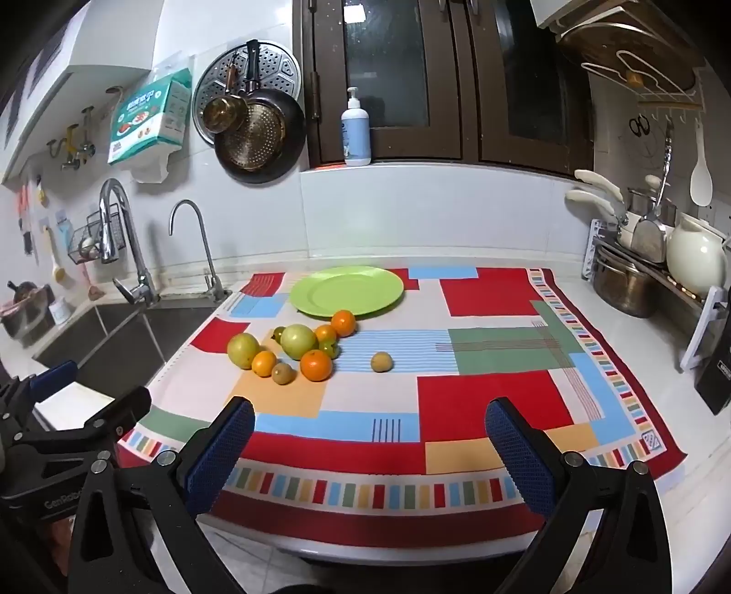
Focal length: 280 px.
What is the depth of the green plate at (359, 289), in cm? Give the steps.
True span ≈ 22.0 cm
Edges: (290, 295), (403, 287)
Span in the image = √((403 - 290)² + (295 - 287)²) = 113 px
Depth = focal length · true span / span in the image = 280 · 22.0 / 113 = 54.5 cm
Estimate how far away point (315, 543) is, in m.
0.173
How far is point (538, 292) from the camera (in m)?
0.531
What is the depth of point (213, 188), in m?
0.576
